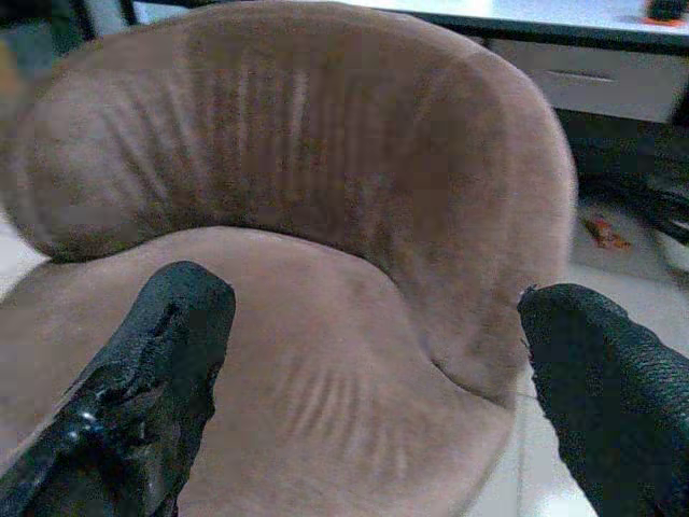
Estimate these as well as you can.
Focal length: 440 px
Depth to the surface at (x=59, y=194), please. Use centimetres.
I'd estimate 65.8 centimetres.
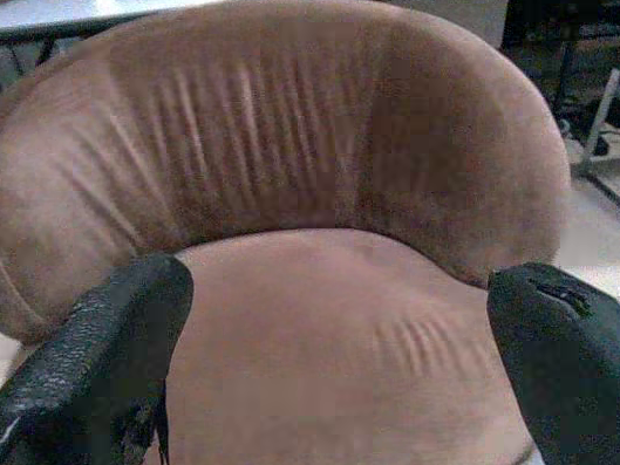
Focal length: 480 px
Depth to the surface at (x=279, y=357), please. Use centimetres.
I'd estimate 56.9 centimetres.
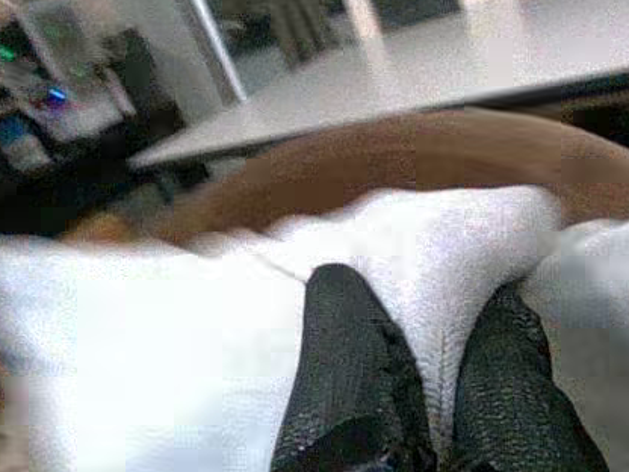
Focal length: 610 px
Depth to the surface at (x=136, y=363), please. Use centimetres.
I'd estimate 11.9 centimetres.
